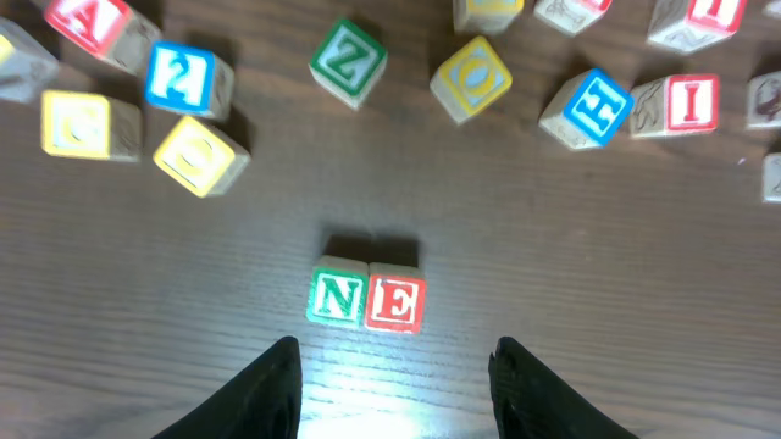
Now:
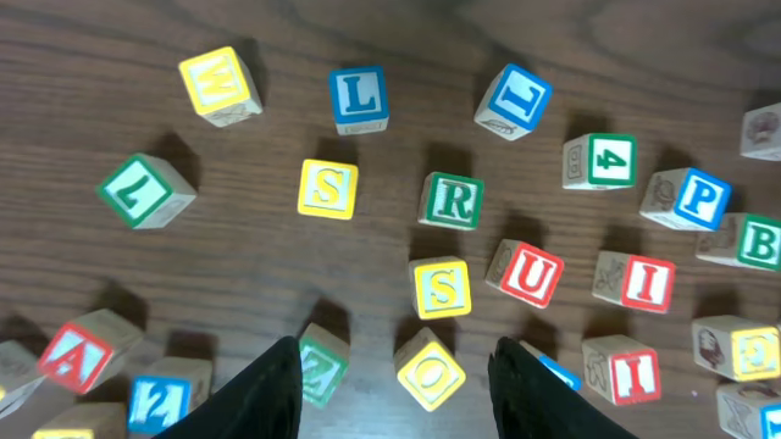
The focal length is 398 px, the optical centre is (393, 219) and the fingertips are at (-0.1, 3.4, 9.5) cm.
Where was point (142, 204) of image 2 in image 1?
out of view
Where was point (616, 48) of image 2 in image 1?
out of view
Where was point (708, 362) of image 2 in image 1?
[765, 117]
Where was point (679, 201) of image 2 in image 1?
out of view
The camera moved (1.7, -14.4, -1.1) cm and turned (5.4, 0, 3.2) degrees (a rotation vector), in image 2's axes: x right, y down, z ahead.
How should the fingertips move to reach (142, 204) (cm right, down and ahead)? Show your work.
In image 1: out of view, so can't triangulate
Estimated depth: about 20.8 cm
Right of the camera: about -13.3 cm
Down from the camera: about -0.8 cm
Offset = (right, down, depth) - fingertips = (-13.3, -0.8, 20.8) - (-0.1, 3.4, 9.5) = (-13.2, -4.2, 11.3) cm
If I closed now, would that point be between the fingertips? no
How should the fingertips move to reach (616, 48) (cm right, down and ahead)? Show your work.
In image 1: out of view, so can't triangulate
Estimated depth: about 26.0 cm
Right of the camera: about 14.8 cm
Down from the camera: about -11.4 cm
Offset = (right, down, depth) - fingertips = (14.8, -11.4, 26.0) - (-0.1, 3.4, 9.5) = (14.9, -14.8, 16.5) cm
If I closed now, would that point be between the fingertips? no
